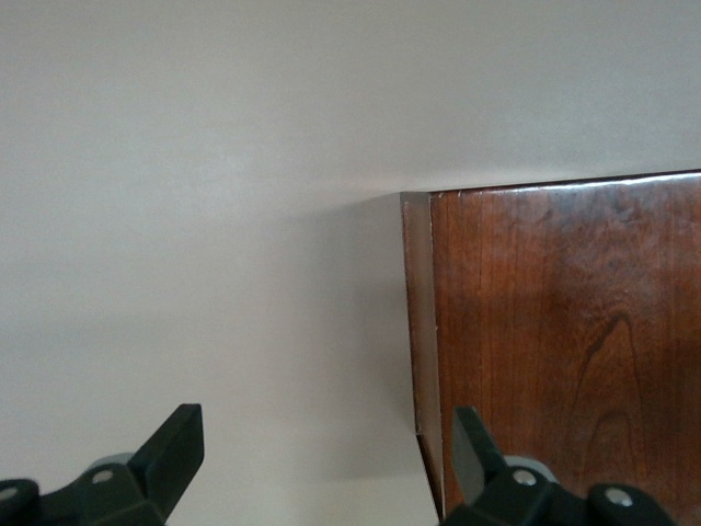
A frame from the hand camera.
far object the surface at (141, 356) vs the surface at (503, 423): surface at (141, 356)
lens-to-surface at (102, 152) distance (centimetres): 54.3
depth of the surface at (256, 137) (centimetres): 54.0
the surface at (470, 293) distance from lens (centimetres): 35.5
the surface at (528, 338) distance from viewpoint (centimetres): 36.2
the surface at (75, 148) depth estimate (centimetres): 54.2
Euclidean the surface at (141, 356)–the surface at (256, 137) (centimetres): 34.1
